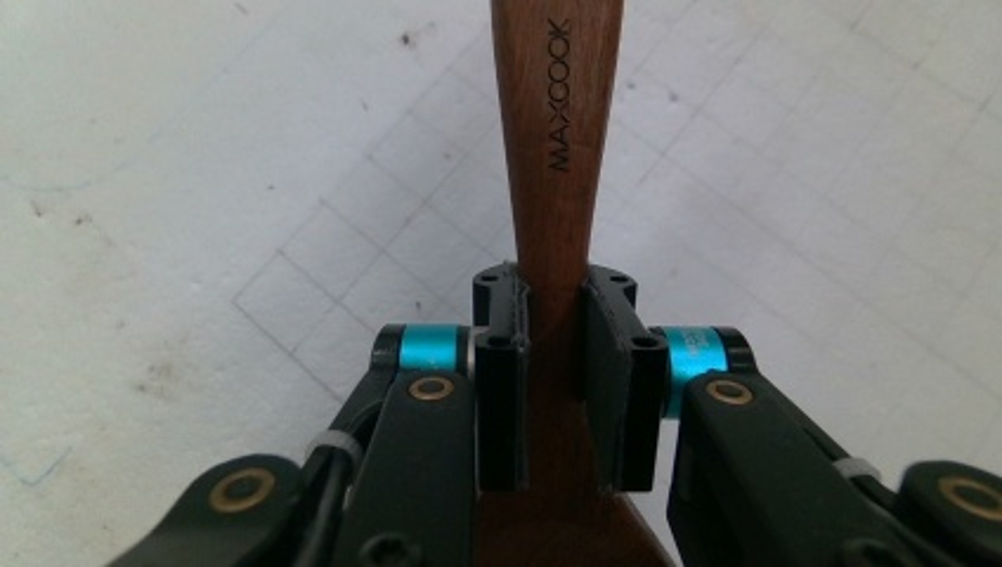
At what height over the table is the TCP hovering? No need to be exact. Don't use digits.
Four centimetres
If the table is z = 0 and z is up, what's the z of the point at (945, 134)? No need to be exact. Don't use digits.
Zero centimetres
